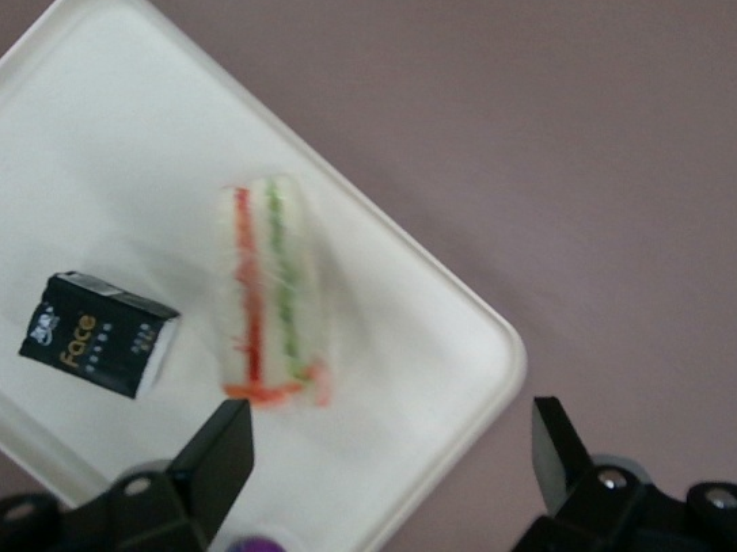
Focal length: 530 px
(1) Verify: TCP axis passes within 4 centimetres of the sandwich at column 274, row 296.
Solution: no
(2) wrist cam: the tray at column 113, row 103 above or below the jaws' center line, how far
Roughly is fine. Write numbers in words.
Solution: eleven centimetres up
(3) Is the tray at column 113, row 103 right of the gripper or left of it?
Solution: left
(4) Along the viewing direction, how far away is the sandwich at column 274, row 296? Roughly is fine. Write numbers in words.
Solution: twenty-seven centimetres
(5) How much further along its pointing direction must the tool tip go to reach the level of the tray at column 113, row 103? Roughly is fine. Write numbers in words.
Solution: nineteen centimetres
